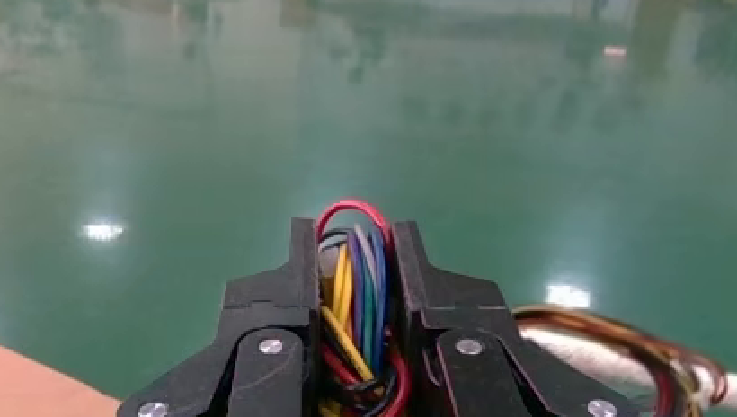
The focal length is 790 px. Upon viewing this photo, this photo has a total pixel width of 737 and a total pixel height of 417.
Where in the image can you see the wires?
(358,396)

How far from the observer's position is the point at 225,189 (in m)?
2.784

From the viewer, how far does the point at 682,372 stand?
45.2cm

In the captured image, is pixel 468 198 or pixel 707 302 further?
pixel 468 198

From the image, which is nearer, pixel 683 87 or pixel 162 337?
pixel 162 337

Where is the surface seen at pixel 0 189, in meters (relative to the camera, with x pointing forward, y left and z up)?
(2.657, 1.295, 0.067)

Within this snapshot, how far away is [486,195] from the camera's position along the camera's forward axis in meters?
2.878

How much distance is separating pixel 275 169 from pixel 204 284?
80.1cm

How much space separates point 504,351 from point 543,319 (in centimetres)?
36.8

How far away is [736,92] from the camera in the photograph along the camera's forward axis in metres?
4.042

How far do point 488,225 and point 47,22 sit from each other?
3.063 metres

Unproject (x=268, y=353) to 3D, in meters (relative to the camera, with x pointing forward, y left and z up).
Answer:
(0.108, 0.014, -0.020)

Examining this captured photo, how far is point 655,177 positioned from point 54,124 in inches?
94.47

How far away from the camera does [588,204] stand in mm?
2877

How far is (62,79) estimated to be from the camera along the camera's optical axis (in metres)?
3.632

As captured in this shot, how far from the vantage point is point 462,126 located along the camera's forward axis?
3.437 m

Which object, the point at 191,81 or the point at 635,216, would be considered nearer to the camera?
the point at 635,216

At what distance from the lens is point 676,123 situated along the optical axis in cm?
362.9
